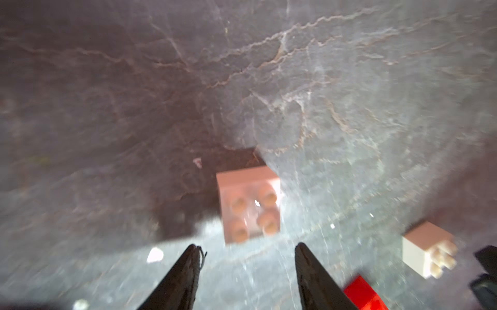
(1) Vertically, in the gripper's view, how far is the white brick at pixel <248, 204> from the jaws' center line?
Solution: Up 0.027 meters.
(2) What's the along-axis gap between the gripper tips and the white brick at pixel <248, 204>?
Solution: 0.006 meters.
